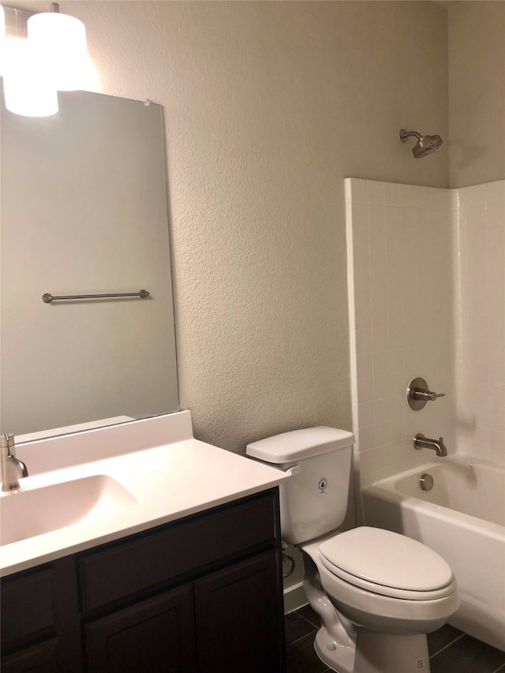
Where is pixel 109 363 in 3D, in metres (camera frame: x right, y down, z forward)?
(-0.45, 0.08, 1.71)

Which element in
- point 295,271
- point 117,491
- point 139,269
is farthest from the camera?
point 295,271

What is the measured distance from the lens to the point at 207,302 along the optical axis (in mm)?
1917

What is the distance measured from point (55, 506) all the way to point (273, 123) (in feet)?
4.96

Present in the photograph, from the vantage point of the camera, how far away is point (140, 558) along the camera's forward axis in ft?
4.01

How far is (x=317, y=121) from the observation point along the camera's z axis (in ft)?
7.22

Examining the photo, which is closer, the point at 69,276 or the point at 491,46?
the point at 69,276

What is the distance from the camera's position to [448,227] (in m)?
2.73

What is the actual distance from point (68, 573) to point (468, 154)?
8.25ft

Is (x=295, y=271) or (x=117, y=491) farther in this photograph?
(x=295, y=271)

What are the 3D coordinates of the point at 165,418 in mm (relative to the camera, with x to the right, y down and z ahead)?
(-289, 272, 1826)

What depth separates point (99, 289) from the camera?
1685 mm

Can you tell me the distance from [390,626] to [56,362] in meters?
1.23

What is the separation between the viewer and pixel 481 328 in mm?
2678

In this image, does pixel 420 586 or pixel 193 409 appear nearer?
pixel 420 586

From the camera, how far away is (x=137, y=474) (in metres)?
1.54

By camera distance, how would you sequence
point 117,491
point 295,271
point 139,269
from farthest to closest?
1. point 295,271
2. point 139,269
3. point 117,491

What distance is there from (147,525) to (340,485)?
100cm

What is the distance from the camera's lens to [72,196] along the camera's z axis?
1.62 m

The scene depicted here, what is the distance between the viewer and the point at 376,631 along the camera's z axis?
1.74 m

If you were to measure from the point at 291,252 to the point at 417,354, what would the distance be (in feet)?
2.89

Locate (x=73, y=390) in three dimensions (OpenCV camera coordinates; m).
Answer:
(-0.53, 0.16, 1.64)

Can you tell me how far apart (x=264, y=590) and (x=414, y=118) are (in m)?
2.16
